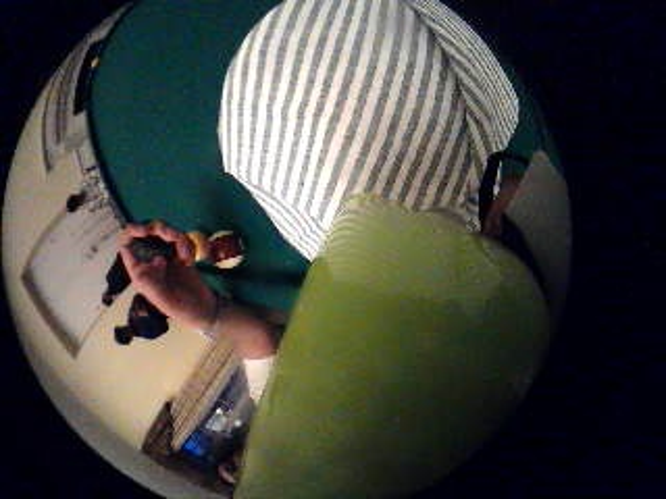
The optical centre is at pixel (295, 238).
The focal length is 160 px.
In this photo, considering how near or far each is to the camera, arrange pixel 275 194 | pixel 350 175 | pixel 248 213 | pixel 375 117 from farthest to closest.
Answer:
pixel 248 213 → pixel 275 194 → pixel 350 175 → pixel 375 117

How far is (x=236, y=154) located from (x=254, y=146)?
21mm

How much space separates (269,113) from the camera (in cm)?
8.7

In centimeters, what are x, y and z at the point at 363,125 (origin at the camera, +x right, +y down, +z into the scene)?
(3.6, -6.0, 7.1)

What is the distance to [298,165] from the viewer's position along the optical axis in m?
0.10

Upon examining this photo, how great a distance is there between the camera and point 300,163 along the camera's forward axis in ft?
0.32

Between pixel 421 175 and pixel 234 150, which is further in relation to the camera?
pixel 234 150

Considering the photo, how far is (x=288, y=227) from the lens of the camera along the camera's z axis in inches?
5.67

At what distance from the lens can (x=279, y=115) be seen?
0.280ft

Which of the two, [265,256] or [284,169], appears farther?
[265,256]

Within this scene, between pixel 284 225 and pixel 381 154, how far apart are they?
0.10m

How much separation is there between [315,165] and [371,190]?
38 millimetres

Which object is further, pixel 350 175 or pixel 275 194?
pixel 275 194

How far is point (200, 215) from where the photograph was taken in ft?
0.74

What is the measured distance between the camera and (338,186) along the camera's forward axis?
96mm

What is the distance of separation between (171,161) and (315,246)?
242 mm

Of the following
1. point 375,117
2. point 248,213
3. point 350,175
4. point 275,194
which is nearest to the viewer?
point 375,117

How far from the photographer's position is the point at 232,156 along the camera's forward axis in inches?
4.72

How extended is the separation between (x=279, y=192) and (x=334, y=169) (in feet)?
0.15

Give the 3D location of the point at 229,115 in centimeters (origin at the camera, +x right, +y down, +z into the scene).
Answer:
(-5.1, -9.6, 10.0)

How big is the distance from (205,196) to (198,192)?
0.01 meters

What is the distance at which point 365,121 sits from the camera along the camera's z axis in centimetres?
6.9

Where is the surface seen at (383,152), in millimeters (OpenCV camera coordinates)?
(48, -47, 74)
